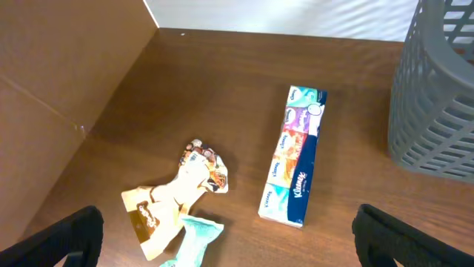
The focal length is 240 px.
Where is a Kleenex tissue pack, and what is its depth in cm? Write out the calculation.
Pixel: (297, 155)
Edges: (275, 151), (314, 159)
Apparent span = √((314 − 275)² + (159 − 151)²) = 40 px
Real span ≈ 6.9 cm
Distance from the camera = focal length × real span ÷ apparent span = 240 × 6.9 ÷ 40 = 41.4 cm
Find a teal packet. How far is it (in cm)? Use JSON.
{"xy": [197, 241], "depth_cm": 42.2}
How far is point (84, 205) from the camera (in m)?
0.537
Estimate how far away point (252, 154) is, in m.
0.508
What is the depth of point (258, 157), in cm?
50.1
